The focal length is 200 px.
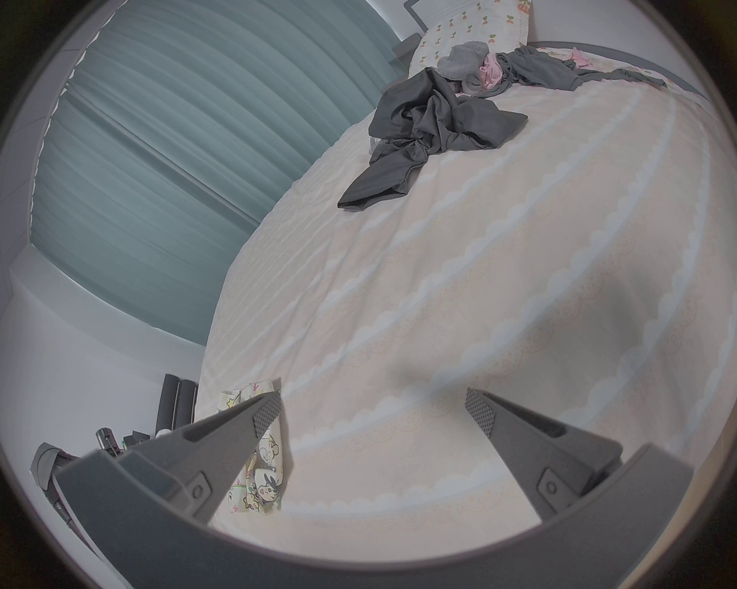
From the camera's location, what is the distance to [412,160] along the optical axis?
0.290m

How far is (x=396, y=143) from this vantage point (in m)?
0.316

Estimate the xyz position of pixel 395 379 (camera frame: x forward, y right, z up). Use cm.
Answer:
(16.6, 2.5, -7.5)

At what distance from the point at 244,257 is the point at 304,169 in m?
0.752

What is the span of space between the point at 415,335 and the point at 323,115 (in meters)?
1.514

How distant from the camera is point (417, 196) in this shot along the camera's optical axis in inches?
9.95

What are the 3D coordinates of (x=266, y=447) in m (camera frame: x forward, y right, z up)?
(0.205, -0.135, -0.202)

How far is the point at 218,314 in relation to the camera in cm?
83.5

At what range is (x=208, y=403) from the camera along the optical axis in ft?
1.538

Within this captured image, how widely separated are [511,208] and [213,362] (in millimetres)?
856

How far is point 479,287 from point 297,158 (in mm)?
1469

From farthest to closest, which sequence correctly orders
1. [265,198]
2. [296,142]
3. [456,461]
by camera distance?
[265,198] > [296,142] > [456,461]

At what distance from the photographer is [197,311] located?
1.626 m

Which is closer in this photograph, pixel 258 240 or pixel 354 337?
pixel 354 337

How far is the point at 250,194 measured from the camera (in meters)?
1.184

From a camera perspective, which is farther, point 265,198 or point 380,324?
point 265,198

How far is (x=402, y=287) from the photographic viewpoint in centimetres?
20.4

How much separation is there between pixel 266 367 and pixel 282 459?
16.5cm

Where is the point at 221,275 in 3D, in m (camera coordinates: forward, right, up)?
(1.516, -1.300, 0.169)

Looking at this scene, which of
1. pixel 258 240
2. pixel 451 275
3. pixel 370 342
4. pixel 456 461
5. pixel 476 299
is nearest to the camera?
pixel 456 461

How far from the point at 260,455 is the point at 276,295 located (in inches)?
12.21

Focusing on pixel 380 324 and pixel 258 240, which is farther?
pixel 258 240

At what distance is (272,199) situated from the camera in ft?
4.138
